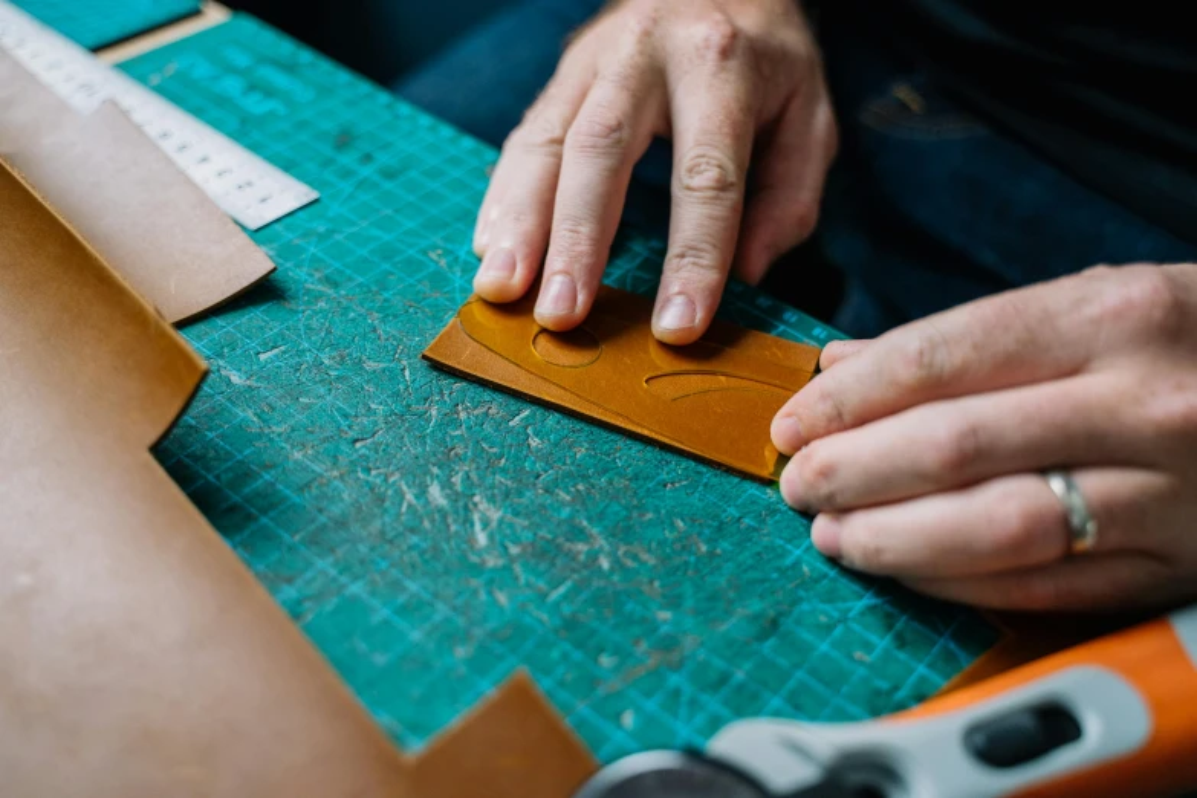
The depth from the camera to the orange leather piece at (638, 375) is 36.0 cm.
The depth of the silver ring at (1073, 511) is 29.4 cm.
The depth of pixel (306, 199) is 43.0 cm.
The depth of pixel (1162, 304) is 30.2 cm.
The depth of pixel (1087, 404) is 29.4 cm.
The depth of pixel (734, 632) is 31.1 cm.
